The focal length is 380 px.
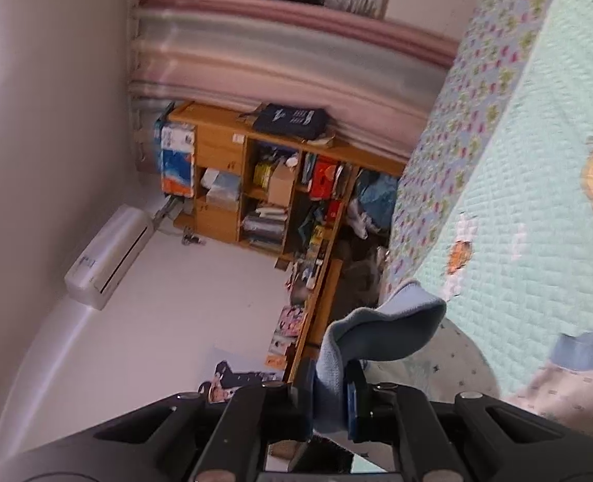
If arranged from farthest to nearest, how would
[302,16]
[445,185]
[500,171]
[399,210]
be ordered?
[302,16]
[399,210]
[445,185]
[500,171]

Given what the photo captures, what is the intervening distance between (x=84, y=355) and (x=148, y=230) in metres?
1.08

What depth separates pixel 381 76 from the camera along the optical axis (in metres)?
2.08

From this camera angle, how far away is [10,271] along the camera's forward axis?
6.063 feet

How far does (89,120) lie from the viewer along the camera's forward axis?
227.4cm

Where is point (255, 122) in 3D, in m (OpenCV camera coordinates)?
(-0.258, -0.730, 2.307)

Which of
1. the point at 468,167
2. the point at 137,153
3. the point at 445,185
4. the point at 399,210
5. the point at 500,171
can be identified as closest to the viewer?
the point at 500,171

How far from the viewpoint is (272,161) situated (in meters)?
2.51

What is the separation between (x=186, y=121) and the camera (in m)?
2.34

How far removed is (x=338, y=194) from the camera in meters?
2.39

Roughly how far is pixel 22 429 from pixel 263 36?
2811 mm

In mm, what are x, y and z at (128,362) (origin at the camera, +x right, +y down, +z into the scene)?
(-1045, 715, 2140)

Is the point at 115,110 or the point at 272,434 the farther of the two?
the point at 115,110

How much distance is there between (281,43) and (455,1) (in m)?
1.06

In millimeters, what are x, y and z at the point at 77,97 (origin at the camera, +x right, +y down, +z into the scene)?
(-1400, -932, 2065)

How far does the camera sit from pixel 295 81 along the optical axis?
88.90 inches

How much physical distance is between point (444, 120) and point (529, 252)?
872mm

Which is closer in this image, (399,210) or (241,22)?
(399,210)

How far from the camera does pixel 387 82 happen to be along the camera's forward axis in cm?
209.0

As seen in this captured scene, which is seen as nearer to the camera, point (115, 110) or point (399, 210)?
point (399, 210)

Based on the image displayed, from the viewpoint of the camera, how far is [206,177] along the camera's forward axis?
2608 millimetres

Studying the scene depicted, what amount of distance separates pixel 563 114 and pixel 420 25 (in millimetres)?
1893

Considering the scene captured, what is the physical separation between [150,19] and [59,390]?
247.7cm
